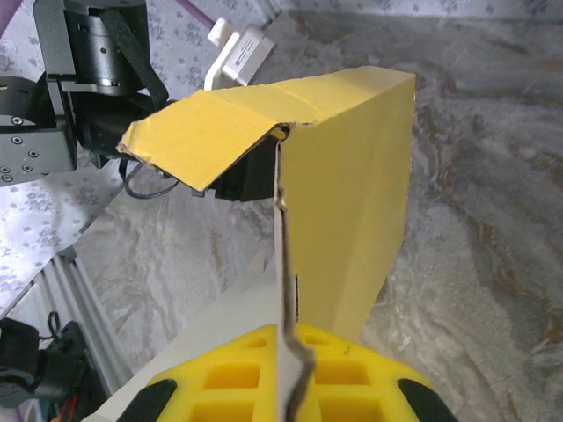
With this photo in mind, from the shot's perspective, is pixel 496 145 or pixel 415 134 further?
pixel 415 134

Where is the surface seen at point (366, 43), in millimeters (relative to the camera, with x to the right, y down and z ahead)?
(145, -291, 590)

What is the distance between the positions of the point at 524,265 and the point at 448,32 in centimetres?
37.5

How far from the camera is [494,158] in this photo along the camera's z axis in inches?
15.12

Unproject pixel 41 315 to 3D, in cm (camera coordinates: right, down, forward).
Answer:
(-45.7, 19.7, 64.5)

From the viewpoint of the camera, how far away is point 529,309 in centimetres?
30.1

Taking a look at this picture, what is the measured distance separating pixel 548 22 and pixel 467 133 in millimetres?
190

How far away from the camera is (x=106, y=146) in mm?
280

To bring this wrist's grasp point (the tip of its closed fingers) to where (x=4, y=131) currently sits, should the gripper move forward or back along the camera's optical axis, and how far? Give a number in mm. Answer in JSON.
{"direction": "forward", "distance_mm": 142}

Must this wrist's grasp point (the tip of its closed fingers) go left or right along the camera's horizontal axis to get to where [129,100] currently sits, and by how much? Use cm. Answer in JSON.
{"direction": "left", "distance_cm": 12.4}

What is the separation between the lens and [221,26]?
264 mm

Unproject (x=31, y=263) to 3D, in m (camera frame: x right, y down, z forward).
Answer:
(-0.526, 0.109, 0.711)

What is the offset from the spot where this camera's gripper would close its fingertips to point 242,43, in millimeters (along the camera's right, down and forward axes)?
(-31, -159, 158)

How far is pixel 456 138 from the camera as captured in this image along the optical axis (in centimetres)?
41.9

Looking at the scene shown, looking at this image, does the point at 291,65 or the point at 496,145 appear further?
the point at 291,65

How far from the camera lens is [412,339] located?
0.333 metres

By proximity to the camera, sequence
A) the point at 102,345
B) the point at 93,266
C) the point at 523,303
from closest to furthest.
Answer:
1. the point at 523,303
2. the point at 102,345
3. the point at 93,266

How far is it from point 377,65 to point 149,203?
478mm

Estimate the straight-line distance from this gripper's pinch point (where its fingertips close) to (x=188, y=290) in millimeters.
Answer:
438

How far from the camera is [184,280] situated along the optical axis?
1.687ft

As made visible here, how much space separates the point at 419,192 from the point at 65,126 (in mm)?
360

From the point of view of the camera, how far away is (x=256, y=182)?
0.858 ft

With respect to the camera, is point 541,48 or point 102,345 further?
point 102,345

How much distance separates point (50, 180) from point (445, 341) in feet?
2.383

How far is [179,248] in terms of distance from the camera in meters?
0.555

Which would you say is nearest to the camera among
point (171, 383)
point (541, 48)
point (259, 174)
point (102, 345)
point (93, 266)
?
point (171, 383)

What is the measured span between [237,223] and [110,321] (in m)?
0.264
